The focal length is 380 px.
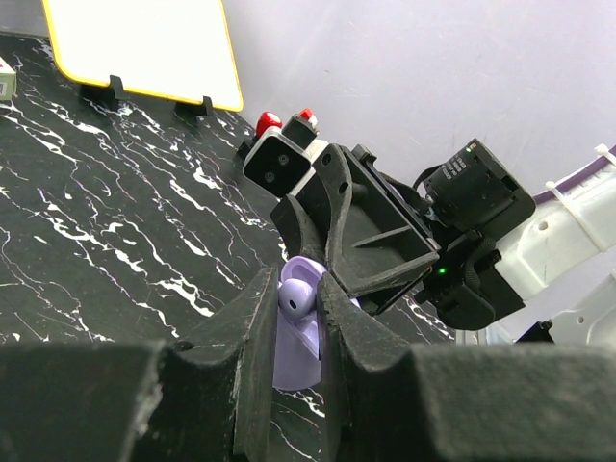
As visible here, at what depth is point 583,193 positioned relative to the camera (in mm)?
280

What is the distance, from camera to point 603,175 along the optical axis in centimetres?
27.8

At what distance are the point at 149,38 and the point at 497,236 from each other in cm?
50.3

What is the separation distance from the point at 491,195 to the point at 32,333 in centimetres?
32.5

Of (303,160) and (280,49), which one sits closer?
(303,160)

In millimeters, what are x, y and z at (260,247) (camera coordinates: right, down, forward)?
(-48, 17, 449)

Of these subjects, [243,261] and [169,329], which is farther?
[243,261]

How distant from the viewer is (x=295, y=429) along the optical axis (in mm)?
300

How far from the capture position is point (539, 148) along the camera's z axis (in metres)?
0.58

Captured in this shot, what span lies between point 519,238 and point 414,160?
1.241 ft

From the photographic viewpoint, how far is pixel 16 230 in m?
0.28

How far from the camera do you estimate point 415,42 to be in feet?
1.93

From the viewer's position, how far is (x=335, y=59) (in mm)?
641

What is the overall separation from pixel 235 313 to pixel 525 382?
0.08 metres

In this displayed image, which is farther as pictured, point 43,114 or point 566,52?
point 566,52

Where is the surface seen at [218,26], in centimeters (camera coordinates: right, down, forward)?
(-13.9, -35.1, 63.5)

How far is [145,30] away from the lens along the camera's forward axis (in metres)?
0.51

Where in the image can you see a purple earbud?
(293, 293)
